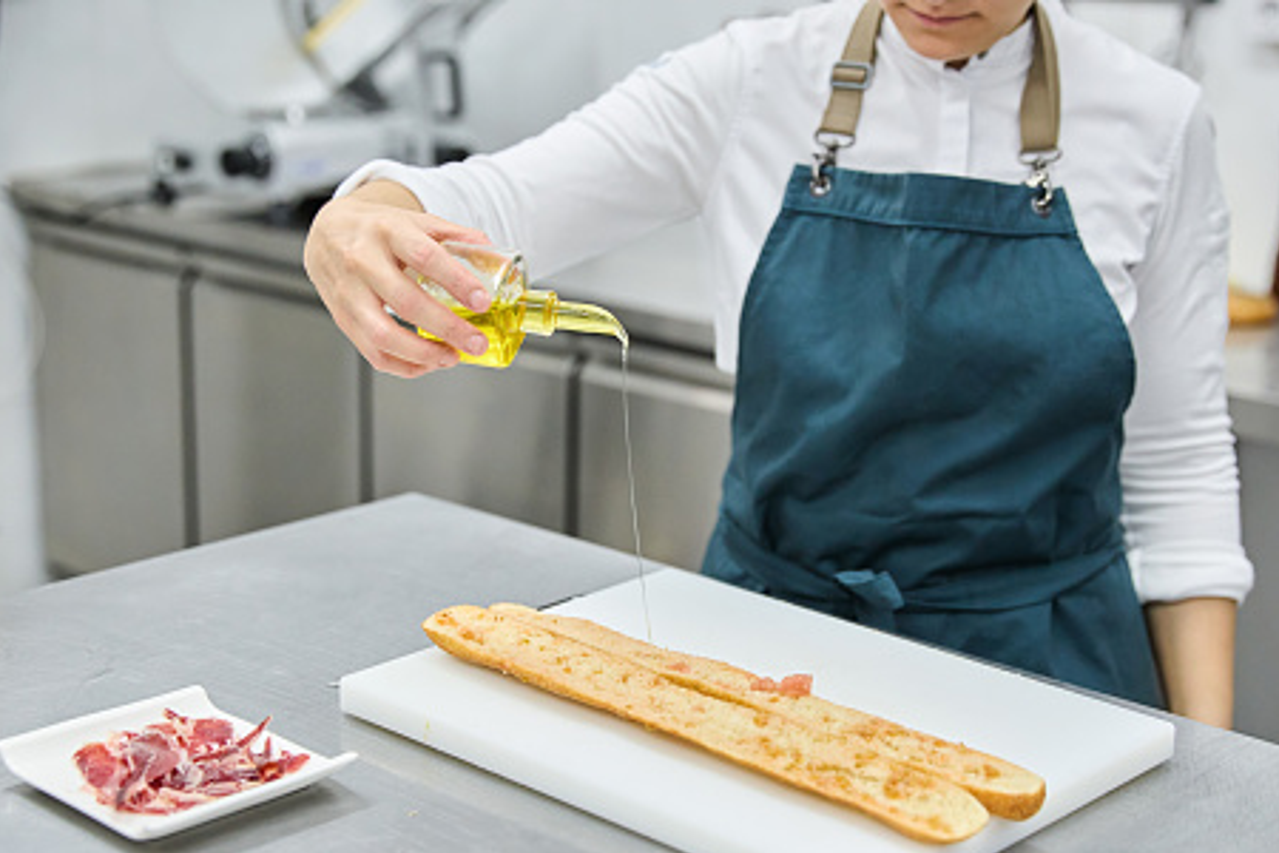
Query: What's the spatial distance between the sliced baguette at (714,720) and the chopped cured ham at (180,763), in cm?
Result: 38.0cm
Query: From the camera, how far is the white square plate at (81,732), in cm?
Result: 186.7cm
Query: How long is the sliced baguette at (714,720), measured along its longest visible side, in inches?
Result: 16.6in
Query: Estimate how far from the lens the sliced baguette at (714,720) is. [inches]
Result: 73.3in
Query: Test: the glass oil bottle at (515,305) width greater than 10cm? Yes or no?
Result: no
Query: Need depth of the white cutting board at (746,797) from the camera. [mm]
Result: 1781mm
